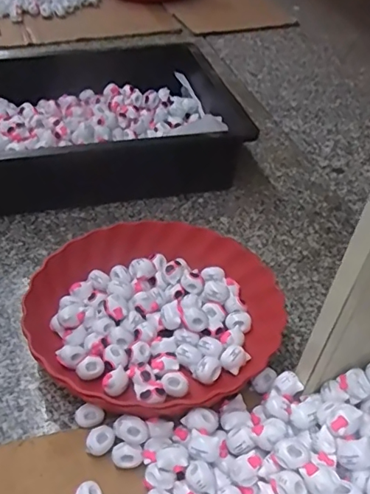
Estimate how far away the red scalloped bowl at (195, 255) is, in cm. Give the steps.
Edges: (21, 319), (286, 319)
Physical size ≈ 26.8 cm
Size in pixels = 286 - 21 = 265 px
Focal length ≈ 500 px
Distance = focal length · physical size / size in pixels = 500 · 26.8 / 265 = 50.6 cm
